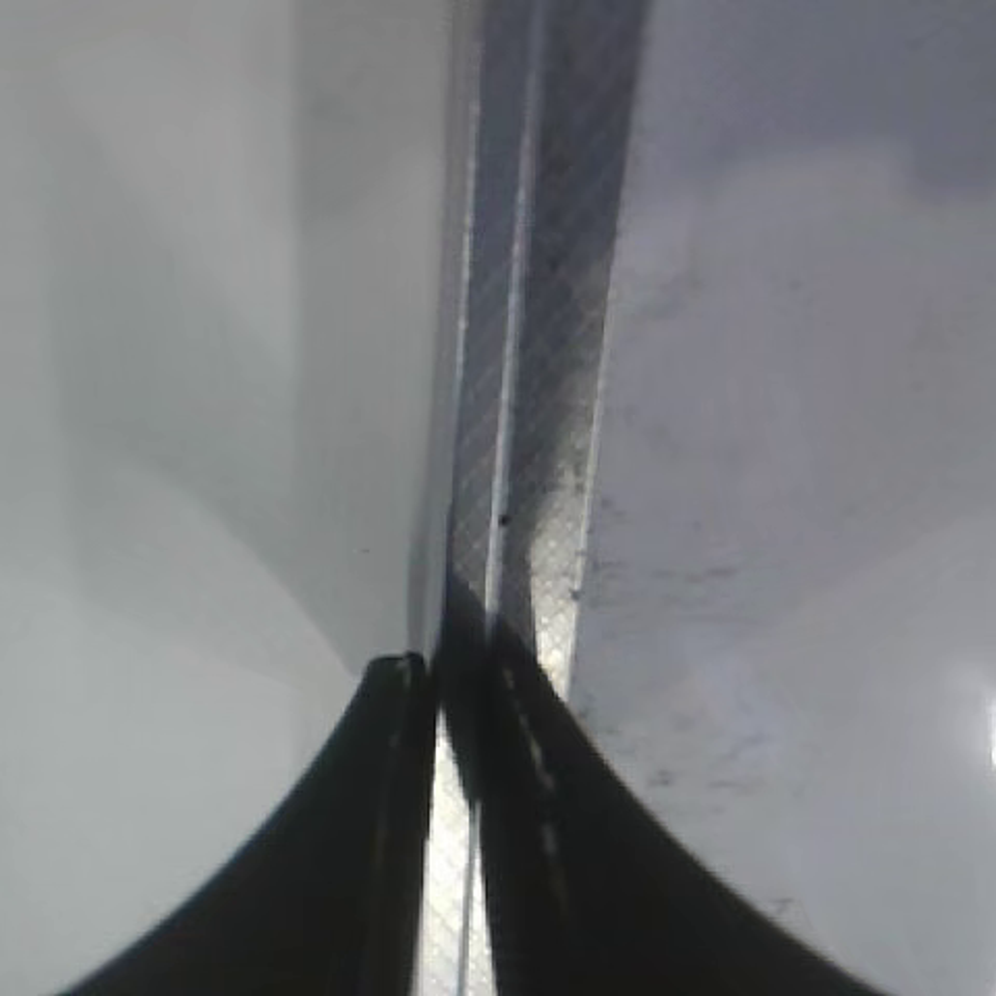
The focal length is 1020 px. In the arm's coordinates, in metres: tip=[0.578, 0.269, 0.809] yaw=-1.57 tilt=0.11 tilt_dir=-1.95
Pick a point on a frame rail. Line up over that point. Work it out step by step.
Frame rail: at (530, 416)
Where the gripper would land: (451, 719)
Offset right in the picture ≈ 0.008 m
Offset up in the picture ≈ 0.042 m
Picture right, in the arm's axes = (cos(yaw), sin(yaw)) = (cos(-1.57), sin(-1.57)) = (0.001, -1.000)
Picture up, in the arm's axes = (-sin(yaw), cos(yaw)) = (1.000, 0.001)
Move = offset right × picture right + offset up × picture up = 0.008 × (0.001, -1.000) + 0.042 × (1.000, 0.001) = (0.042, -0.008) m
New position = tip + move = (0.578, 0.269) + (0.042, -0.008) = (0.620, 0.261) m
Distance to move = √(0.042² + (-0.008)²) = 0.043 m
Lined up before moving (within 0.02 m)? 0.043 ≥ 0.02, so no
